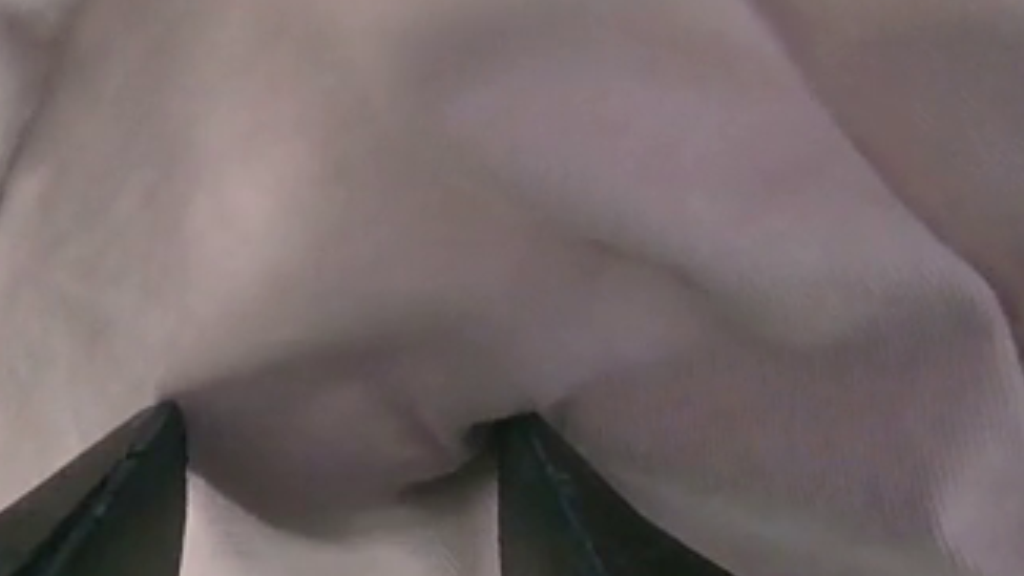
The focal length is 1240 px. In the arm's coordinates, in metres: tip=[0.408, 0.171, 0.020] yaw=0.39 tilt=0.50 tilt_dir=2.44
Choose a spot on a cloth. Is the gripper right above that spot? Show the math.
Cloth: pixel (738, 4)
Spot straight below the gripper: (338, 433)
Error right in the image ≈ 0.041 m
Error up in the image ≈ 0.052 m
Image right, in the arm's axes = (cos(yaw), sin(yaw)) = (cos(0.39), sin(0.39)) = (0.925, 0.380)
Image up, in the arm's axes = (-sin(yaw), cos(yaw)) = (-0.380, 0.925)
Move = error right × image right + error up × image up = 0.041 × (0.925, 0.380) + 0.052 × (-0.380, 0.925) = (0.018, 0.064) m
Goal = tip + move = (0.408, 0.171) + (0.018, 0.064) = (0.426, 0.235) m
Length of the move = √(0.018² + 0.064²) = 0.066 m
Lined up (within 0.02 m)? 0.066 ≥ 0.02, so no
